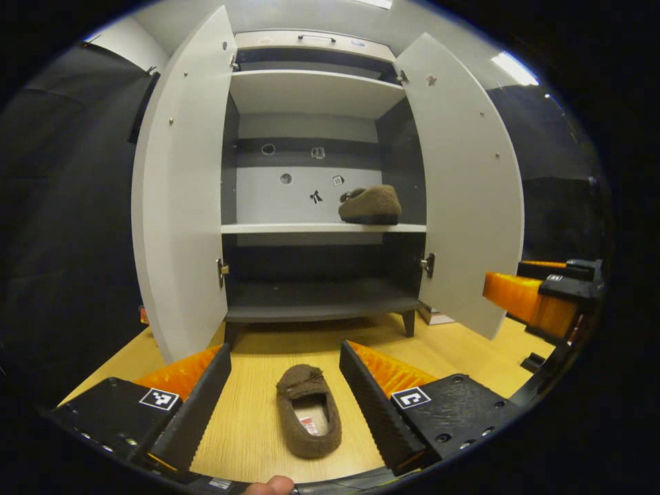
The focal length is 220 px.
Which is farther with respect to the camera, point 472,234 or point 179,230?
point 472,234

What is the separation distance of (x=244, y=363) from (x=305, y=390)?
18.1 centimetres

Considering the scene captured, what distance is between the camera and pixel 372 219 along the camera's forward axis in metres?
0.431

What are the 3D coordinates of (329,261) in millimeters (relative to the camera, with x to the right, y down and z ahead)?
(0, 51, 695)

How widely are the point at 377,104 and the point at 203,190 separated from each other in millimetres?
639

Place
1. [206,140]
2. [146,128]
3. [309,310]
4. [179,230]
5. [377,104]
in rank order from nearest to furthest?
[146,128], [179,230], [206,140], [309,310], [377,104]

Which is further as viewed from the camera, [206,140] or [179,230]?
[206,140]

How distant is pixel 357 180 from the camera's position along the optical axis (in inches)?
27.97

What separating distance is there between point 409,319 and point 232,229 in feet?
1.502

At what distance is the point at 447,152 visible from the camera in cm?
39.5

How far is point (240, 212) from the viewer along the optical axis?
2.123 feet

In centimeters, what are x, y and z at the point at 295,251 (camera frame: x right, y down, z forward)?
(-10.5, 1.3, 66.1)

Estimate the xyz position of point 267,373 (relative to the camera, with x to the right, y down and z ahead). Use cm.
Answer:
(-10.7, 27.2, 34.0)

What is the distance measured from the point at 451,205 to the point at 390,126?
400mm

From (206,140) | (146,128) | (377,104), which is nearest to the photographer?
(146,128)

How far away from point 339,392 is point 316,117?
0.856 metres

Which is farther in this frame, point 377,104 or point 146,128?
point 377,104

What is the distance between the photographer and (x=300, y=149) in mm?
644

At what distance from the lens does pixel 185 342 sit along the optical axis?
0.705 feet

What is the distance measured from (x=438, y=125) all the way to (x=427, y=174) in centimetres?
14.9

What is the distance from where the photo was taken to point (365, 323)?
560 mm

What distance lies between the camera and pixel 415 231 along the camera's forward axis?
1.604 ft

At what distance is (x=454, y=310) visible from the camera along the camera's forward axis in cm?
40.2
